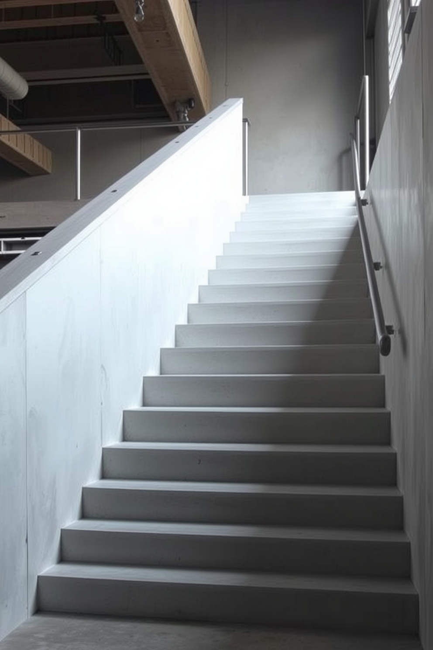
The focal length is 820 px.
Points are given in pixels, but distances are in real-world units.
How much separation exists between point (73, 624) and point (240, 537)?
0.71 m

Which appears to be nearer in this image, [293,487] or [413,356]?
[413,356]

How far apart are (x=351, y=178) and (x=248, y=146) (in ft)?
4.77

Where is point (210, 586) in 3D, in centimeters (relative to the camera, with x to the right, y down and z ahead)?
(-2, 97, 307)

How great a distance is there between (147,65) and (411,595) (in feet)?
23.0

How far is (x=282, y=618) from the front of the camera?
3.00 m

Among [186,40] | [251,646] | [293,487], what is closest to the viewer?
[251,646]

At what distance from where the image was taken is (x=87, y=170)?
37.7ft

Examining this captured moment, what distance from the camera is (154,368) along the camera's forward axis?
462 cm

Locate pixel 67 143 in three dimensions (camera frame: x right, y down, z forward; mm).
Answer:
(-2112, -2556, 11625)

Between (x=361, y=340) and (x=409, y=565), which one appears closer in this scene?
(x=409, y=565)

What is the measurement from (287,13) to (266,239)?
18.6 ft

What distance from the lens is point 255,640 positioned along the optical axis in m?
2.84

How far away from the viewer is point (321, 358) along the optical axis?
4.51m

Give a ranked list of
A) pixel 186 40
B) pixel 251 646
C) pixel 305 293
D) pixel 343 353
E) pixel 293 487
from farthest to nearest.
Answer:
pixel 186 40 → pixel 305 293 → pixel 343 353 → pixel 293 487 → pixel 251 646

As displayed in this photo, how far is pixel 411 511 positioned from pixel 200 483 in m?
1.03

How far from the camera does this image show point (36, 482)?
310 cm

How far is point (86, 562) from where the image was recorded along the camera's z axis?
11.1 feet

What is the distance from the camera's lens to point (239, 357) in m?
4.56

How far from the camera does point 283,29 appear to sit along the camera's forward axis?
11.0m

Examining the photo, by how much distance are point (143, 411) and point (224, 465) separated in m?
0.58

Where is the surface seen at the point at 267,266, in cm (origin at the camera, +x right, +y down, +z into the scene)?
(37, -42, 596)
